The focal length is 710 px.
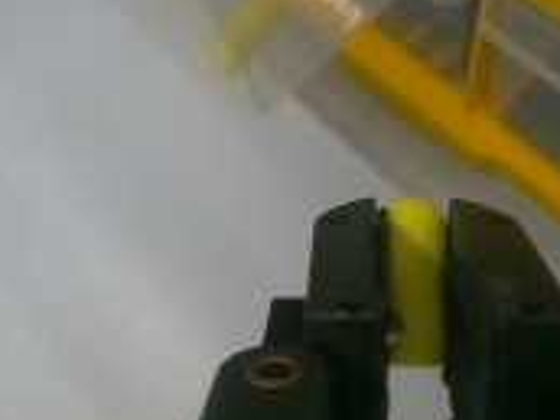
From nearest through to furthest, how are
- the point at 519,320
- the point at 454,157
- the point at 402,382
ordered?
1. the point at 519,320
2. the point at 402,382
3. the point at 454,157

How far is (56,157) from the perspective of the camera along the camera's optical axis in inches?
12.79

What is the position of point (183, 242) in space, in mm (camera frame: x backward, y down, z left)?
(-299, 14, 39)

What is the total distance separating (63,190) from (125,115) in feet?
0.141

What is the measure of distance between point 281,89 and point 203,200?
0.449 ft

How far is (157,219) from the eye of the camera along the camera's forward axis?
0.305 meters

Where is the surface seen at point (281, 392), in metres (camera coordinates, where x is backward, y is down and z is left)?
(-0.068, 0.018, 0.000)

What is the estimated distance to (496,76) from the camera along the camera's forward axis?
243mm

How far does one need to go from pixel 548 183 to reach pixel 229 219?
0.129 metres

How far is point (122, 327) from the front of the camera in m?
0.290

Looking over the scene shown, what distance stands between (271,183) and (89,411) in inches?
4.56

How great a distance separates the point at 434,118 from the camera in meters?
0.275

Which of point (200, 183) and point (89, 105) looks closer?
point (200, 183)

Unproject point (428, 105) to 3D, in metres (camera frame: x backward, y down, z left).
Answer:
(-0.276, -0.041, -0.059)

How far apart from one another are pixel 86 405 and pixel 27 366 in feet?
0.100

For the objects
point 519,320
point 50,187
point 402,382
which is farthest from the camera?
point 50,187

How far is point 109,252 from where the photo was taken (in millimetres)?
303

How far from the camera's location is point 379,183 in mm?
294

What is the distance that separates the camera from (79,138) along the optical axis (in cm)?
32.7

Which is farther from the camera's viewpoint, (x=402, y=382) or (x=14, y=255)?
(x=14, y=255)

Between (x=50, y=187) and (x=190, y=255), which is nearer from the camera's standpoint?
(x=190, y=255)

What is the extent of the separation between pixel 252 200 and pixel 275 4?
159mm

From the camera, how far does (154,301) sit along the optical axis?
0.292 meters
